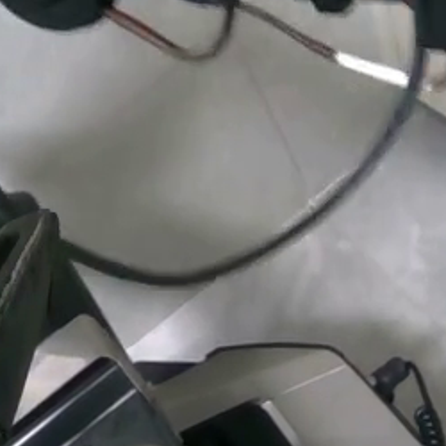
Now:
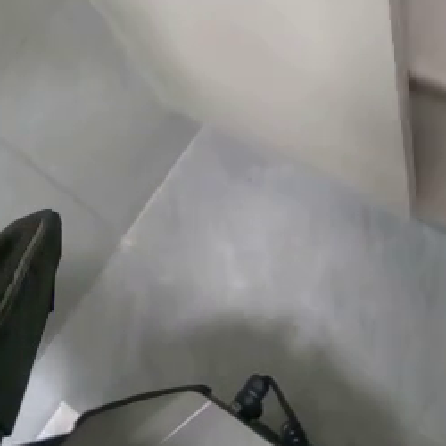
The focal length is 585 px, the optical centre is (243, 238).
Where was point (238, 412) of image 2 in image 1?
[372, 385]
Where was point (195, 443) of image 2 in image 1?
[319, 401]
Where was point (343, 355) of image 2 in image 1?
out of view
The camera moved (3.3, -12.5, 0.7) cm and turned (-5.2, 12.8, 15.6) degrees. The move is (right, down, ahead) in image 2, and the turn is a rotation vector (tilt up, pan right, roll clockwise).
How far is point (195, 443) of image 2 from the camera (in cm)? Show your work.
In image 1: (319, 401)
Lens distortion: small
Corrected for the turn = (319, 401) rotated by (5.2, -12.8, -15.6) degrees = (222, 336)
Disparity in y = 336 - 443 = -107 px
Pixels from centre = 336 - 238 = 98 px
Depth = (focal length * move down - pixels from centre * move ahead) / disparity = (585 * (-12.5) - 98 * 0.7) / (-107) = (-7312.5 - 68.6) / (-107) = -7381.1 / (-107) = 69.0 cm
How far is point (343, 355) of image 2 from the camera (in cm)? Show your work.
In image 1: out of view, so can't triangulate
Depth by eye ~ 83.5 cm
